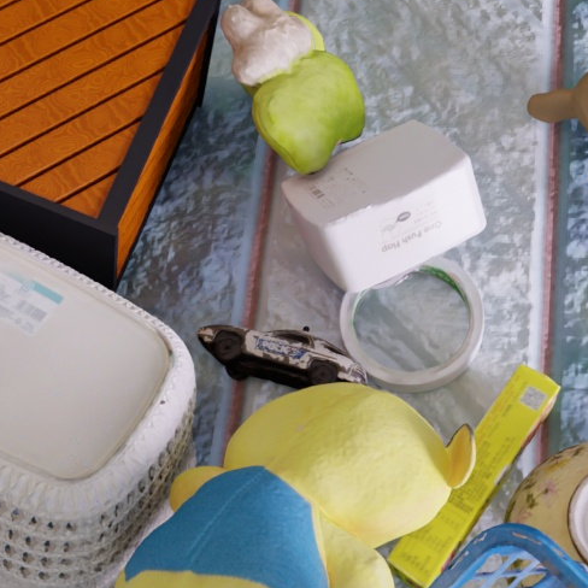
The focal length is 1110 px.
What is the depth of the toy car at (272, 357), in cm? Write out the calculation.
Edges: (210, 354), (359, 363)
Physical size ≈ 9.5 cm
Size in the image = √((359 - 210)² + (363 - 354)²) = 149 px
Depth = focal length × physical size / size in the image = 1110 × 9.5 / 149 = 70.8 cm
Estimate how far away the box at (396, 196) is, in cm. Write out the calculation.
Edges: (306, 245), (471, 163)
Physical size ≈ 12.0 cm
Size in the image = √((471 - 306)² + (245 - 163)²) = 184 px
Depth = focal length × physical size / size in the image = 1110 × 12.0 / 184 = 72.4 cm
